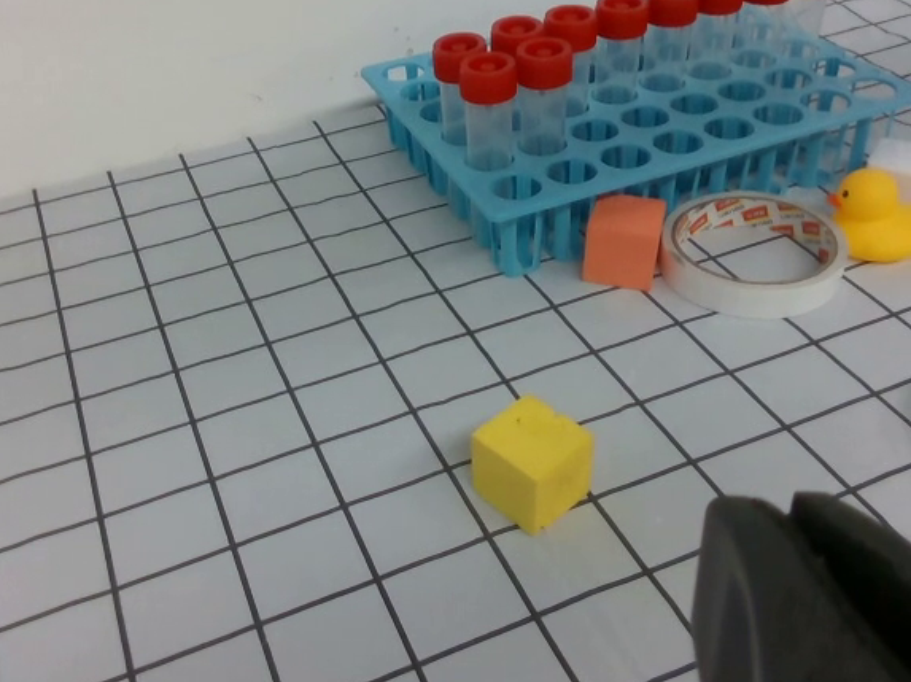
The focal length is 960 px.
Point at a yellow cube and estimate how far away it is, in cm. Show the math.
Position in the image: (533, 461)
Edges: (483, 500), (579, 425)
Apparent span = √((579 − 483)² + (500 − 425)²) = 122 px
Real span ≈ 5.1 cm
Distance = focal length × real span / apparent span = 960 × 5.1 / 122 = 40.1 cm
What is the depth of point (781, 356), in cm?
46.5
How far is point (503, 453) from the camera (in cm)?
37.8
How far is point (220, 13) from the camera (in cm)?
62.8
